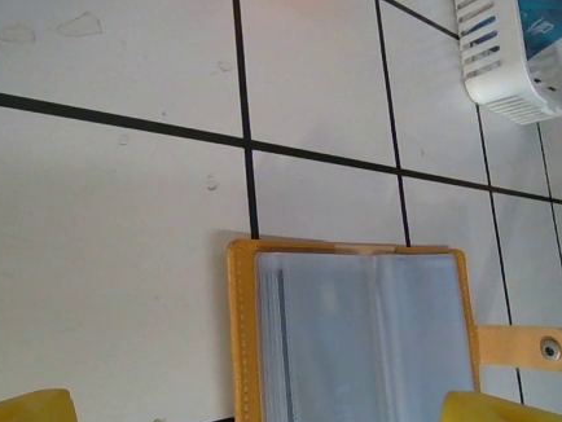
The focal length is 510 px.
From where this photo was taken, how far away is point (x=153, y=104)? (in inches) Leave out the unit.
6.8
From where this photo was taken, how far away is point (x=97, y=108)? (in inches) Leave out the unit.
6.2
From where this photo was taken, how far away is point (x=267, y=300)? (in inches) Leave out the unit.
6.9
From where this photo was taken, how far away is point (x=561, y=87)? (in inches) Leave out the unit.
13.9
